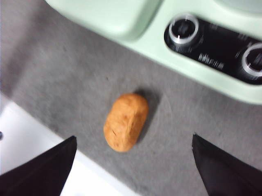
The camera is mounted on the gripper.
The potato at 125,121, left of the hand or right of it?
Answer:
left
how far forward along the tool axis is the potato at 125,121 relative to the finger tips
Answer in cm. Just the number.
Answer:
12
